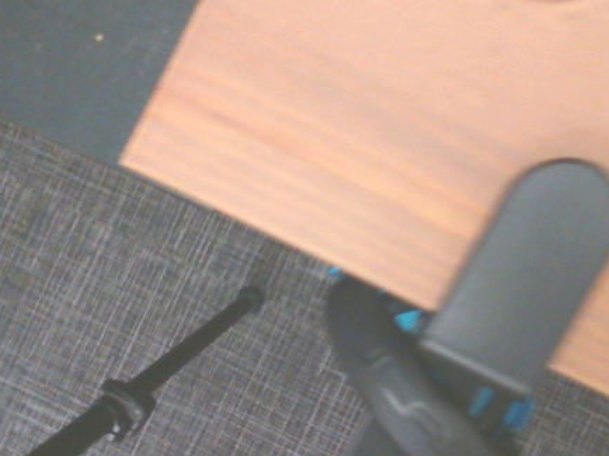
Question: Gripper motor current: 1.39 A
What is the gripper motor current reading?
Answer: The gripper motor current is 1.39 A.

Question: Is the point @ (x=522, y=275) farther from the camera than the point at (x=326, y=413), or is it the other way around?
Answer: The point at (x=326, y=413), I'd say.

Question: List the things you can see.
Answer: wooden board or tabletop, woven grey surface, black rod, dark gripper parts with blue bits

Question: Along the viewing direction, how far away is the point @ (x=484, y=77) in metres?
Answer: It's 0.251 meters away.

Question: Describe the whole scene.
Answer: A light brown wooden surface with visible grain fills much of the upper part of the view, next to a plain dark area at the top left. Below it is a grey surface with a woven, crosshatched texture. A black rod comes in from the bottom left, and dark gripper parts with blue bits reach in from the bottom right.

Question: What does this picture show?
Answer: It shows a tilted, slightly blurry view of a wooden surface beside a woven grey surface, with dark gripper parts and a black rod in front.

